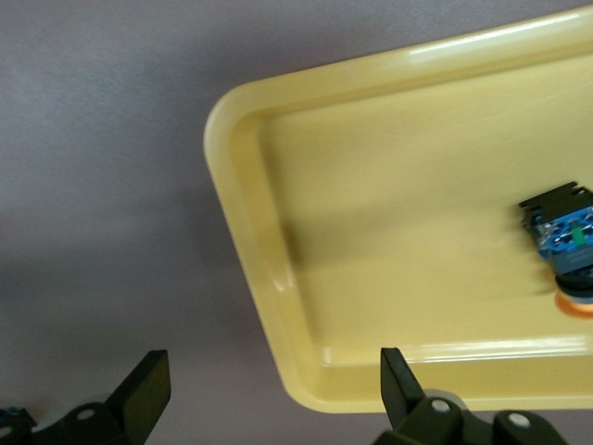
With respect to the gripper tips, the lateral displacement of the yellow tray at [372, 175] is 0.058m to the right.
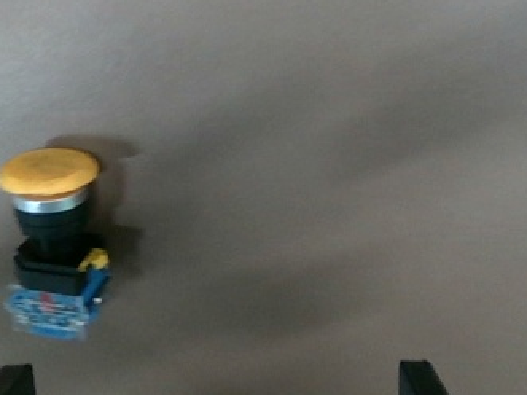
With respect to the gripper tips, the lateral displacement of the round orange-yellow-capped button is 0.070m to the left.
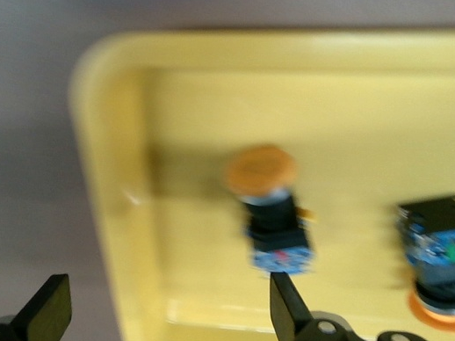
With respect to the gripper tips, the lateral displacement of the yellow tray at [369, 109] is 0.104m to the right.
